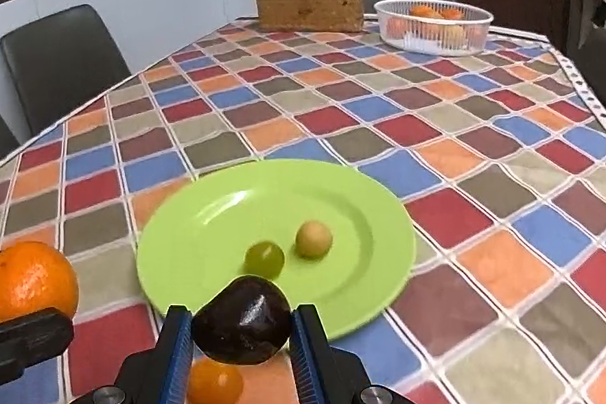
Which way the dark plum moves to reach the green plate at [344, 279], left or right in the image: right.
Along the camera's depth axis, the dark plum relative to the green plate at [344, 279] is closer.
